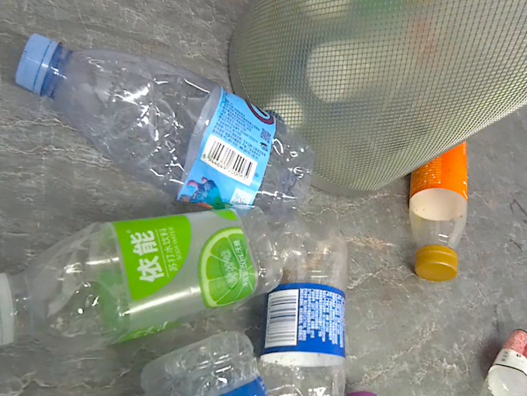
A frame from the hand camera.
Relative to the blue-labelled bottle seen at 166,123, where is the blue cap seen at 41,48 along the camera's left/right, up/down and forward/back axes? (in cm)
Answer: left 6.5 cm / up 3.7 cm / back 2.7 cm
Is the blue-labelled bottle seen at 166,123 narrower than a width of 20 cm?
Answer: yes
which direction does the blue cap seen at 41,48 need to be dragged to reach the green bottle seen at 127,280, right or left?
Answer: right
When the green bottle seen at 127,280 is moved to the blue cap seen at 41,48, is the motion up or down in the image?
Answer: up
